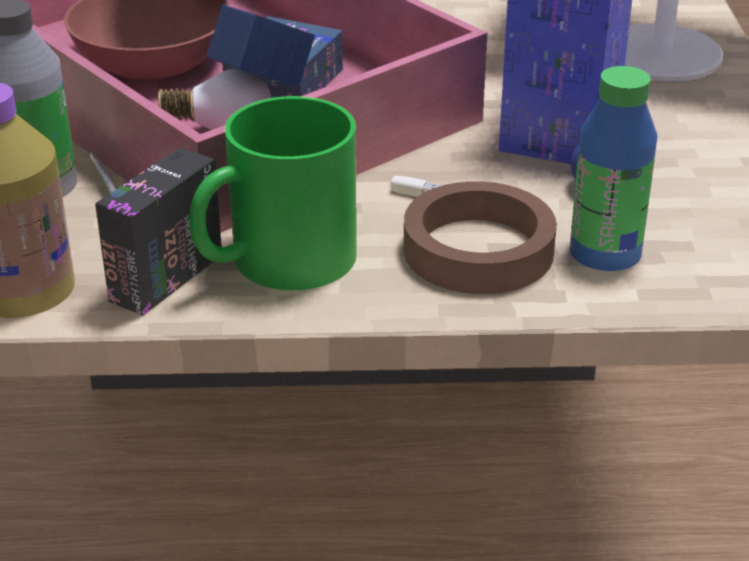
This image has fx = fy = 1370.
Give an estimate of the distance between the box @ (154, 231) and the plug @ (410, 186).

The distance is about 20.9 centimeters.

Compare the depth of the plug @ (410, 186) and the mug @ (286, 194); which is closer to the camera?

The mug.

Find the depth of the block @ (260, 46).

Depth: 97.7 centimeters.

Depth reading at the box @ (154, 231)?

Somewhere near 83.6 centimeters.

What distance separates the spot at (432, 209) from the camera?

92.3 centimeters or so.

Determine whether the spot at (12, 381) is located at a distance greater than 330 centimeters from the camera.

No

